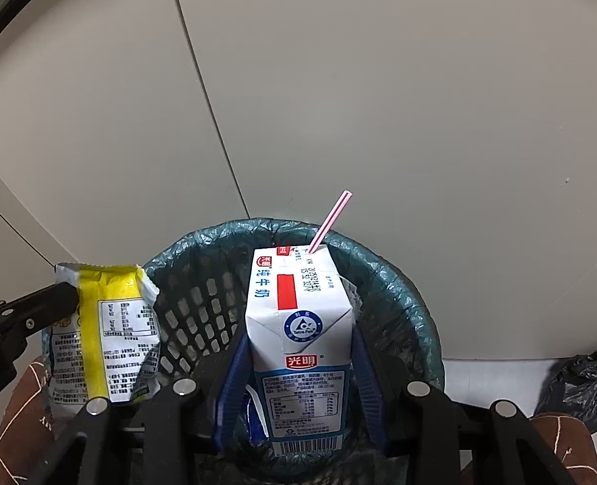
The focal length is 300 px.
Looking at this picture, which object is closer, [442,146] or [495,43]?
[495,43]

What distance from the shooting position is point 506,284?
0.269m

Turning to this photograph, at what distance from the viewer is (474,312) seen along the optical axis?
337 millimetres

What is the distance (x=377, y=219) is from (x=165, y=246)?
0.263 metres

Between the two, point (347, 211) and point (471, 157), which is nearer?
point (471, 157)

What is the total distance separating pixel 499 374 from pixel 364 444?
49.3 cm

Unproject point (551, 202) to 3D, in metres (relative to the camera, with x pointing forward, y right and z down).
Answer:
(0.170, 0.195, -0.034)

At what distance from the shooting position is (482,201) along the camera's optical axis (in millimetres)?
192

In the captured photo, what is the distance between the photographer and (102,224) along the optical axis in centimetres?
34.4

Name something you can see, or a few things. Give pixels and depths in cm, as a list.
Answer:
- teal bag (414, 309): 20.3 cm
- milk carton (297, 329): 10.7 cm

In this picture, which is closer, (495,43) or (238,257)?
(495,43)

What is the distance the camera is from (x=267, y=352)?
0.362ft

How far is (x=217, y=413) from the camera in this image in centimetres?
6.8

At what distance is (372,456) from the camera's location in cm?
18.7

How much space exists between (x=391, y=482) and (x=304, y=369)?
0.372 feet

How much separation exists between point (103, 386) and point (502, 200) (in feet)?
0.942

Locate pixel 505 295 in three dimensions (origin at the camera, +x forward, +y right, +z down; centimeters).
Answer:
(28.7, 24.1, 5.9)

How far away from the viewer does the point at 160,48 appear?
146 mm
